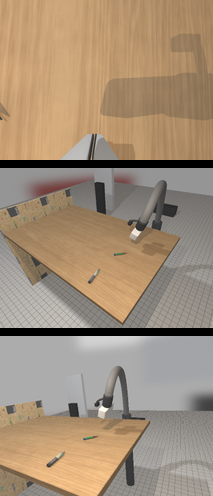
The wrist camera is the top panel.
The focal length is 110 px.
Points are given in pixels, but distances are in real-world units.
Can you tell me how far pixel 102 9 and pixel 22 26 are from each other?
0.134 metres

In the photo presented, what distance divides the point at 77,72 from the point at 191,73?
0.252 meters

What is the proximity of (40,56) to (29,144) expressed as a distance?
0.429ft

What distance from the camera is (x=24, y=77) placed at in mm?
162

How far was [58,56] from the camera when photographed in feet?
0.582

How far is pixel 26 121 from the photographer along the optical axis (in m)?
0.158

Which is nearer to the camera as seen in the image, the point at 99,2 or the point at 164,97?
the point at 99,2

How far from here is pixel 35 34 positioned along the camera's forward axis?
0.171m

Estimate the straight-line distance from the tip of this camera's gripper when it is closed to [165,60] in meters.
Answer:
0.216

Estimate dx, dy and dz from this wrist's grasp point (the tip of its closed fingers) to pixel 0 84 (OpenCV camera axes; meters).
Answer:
(-0.139, -0.040, 0.062)

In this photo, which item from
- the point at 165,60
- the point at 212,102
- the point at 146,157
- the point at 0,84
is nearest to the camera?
the point at 0,84

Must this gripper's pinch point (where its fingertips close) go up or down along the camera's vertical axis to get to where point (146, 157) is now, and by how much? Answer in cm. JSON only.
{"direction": "down", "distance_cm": 9.7}

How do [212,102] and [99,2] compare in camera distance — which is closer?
[99,2]

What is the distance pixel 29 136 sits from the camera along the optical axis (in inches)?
6.22

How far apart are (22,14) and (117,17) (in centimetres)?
15.6

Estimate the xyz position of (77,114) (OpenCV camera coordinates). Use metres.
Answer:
(-0.047, 0.056, 0.178)

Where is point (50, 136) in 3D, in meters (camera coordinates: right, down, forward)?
(-0.085, 0.085, 0.165)

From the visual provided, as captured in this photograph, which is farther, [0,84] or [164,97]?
[164,97]

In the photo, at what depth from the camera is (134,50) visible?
21.5 cm

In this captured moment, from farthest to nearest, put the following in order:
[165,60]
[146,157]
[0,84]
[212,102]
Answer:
[212,102] > [165,60] > [146,157] > [0,84]

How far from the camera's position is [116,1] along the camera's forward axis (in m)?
0.213

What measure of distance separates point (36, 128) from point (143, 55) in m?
0.222

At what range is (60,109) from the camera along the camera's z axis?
172 millimetres

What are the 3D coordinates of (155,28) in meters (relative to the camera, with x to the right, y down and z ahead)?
(0.103, -0.108, 0.232)

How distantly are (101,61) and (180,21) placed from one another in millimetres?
216

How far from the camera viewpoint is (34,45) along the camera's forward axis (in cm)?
16.9

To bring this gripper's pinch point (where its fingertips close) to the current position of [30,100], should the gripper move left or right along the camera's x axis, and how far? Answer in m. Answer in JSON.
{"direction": "left", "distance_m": 0.102}
